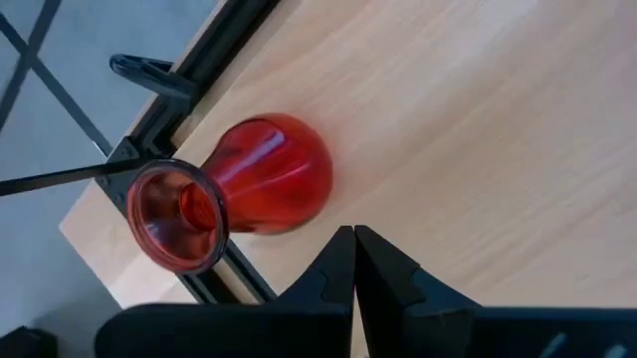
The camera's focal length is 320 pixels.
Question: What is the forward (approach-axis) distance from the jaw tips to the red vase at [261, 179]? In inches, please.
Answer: 2 inches from the fingertips.

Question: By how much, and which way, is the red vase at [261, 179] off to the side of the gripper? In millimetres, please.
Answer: Best guess: 39 millimetres left.

